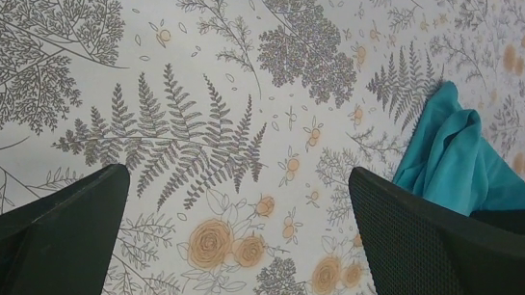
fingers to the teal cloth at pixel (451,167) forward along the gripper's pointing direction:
0.168 m
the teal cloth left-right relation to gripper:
Right
